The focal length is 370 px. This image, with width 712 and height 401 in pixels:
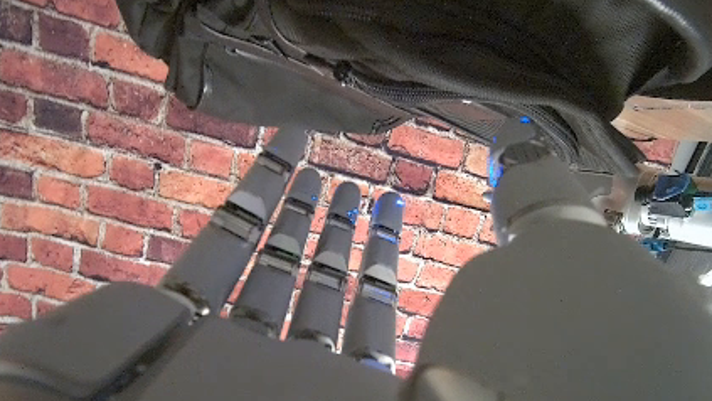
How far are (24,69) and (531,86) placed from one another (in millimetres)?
909

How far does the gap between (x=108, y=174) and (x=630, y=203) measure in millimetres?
891

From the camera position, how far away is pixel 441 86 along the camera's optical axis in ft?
0.525

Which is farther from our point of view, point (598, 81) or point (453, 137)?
point (453, 137)

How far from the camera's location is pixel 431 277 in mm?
920

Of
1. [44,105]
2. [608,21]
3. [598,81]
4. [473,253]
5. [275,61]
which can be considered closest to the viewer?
[608,21]

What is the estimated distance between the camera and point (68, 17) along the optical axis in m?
0.718

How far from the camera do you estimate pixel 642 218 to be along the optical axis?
0.382 metres

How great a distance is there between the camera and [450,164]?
2.914ft

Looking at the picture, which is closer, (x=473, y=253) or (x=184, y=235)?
(x=184, y=235)

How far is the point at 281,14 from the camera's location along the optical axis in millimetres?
197

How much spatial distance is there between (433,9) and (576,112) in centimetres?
9.1

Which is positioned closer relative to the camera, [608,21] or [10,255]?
[608,21]

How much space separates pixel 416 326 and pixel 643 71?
81.2 centimetres

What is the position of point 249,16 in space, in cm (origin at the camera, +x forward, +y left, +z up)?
(26.9, 7.2, 11.3)

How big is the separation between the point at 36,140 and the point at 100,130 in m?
0.125

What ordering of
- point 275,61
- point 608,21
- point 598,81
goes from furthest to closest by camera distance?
point 275,61 → point 598,81 → point 608,21

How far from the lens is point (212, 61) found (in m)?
0.374

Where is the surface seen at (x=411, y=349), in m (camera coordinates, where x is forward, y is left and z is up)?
(0.952, -0.147, -0.367)

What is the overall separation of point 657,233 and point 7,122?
1.058 meters

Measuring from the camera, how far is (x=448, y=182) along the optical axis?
893mm

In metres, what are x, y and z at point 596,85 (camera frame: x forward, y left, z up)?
(0.225, -0.136, 0.058)

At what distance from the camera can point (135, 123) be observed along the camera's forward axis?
0.774 meters
